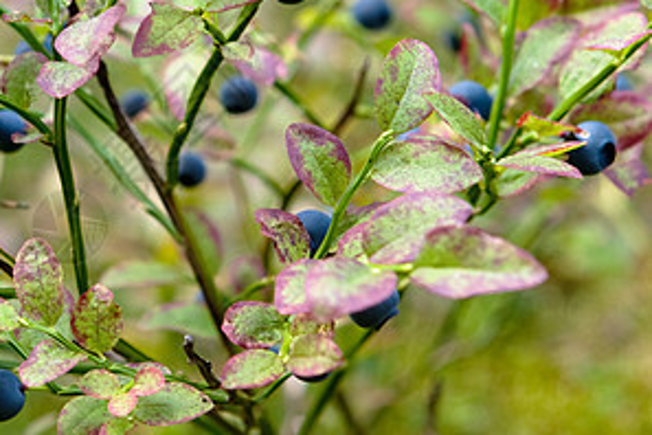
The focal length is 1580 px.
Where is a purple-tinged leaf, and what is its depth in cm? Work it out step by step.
Position in the image: (473, 264)
Edges: (416, 262), (545, 271)
Size in the image = √((545 − 416)² + (271 − 262)²) = 129 px
True size ≈ 1.7 cm
Distance from the camera = focal length × true size ÷ size in the image = 1580 × 1.7 ÷ 129 = 20.8 cm
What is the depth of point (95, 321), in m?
0.23
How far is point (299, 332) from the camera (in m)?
0.23
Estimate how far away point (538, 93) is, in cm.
28.1
